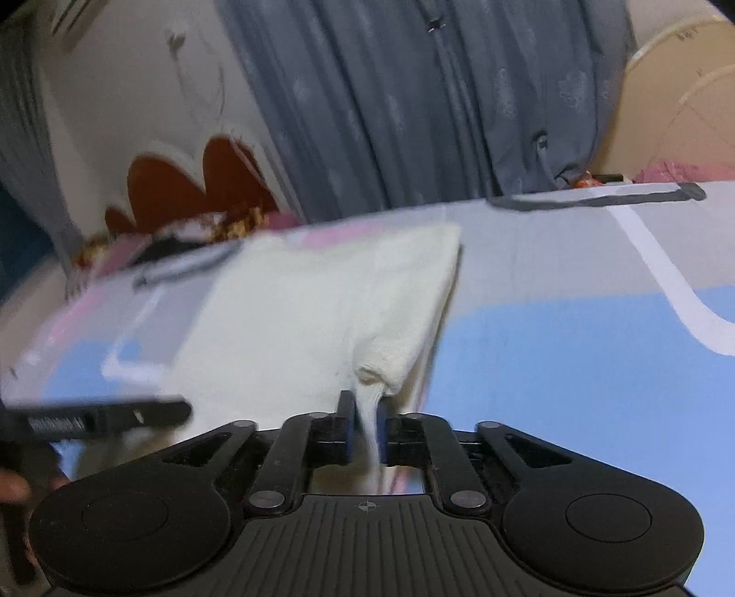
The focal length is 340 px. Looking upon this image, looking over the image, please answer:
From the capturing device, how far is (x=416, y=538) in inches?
1.88

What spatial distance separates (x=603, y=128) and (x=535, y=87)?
0.247 meters

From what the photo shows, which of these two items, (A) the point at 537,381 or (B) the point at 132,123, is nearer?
(A) the point at 537,381

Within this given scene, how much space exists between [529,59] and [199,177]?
143.0 centimetres

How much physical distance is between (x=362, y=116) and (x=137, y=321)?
0.973 m

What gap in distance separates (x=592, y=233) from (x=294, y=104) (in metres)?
1.113

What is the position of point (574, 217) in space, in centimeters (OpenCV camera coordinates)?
(18.5, -9.1, 25.6)

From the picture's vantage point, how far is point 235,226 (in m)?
1.233

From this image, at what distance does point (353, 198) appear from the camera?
3.986 feet

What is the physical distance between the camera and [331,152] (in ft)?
3.638

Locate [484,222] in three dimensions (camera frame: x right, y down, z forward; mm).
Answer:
(108, -88, 292)

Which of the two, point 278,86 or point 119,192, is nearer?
point 278,86

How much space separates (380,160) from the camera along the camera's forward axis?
1.103 m

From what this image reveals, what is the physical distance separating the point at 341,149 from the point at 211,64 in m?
0.746

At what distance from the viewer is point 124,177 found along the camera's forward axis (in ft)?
4.852

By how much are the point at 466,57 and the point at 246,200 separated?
1062 mm

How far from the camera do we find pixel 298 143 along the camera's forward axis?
1.142 meters

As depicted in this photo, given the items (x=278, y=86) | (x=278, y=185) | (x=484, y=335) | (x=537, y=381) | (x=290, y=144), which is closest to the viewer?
(x=537, y=381)

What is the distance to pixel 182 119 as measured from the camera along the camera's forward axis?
4.007ft

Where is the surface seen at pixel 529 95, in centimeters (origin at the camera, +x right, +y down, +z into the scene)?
(48.8, -66.9, 77.9)

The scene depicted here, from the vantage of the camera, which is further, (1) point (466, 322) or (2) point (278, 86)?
(2) point (278, 86)

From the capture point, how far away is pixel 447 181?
113.5 centimetres

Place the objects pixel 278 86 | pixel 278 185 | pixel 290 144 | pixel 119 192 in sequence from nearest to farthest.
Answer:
pixel 278 86 → pixel 290 144 → pixel 278 185 → pixel 119 192
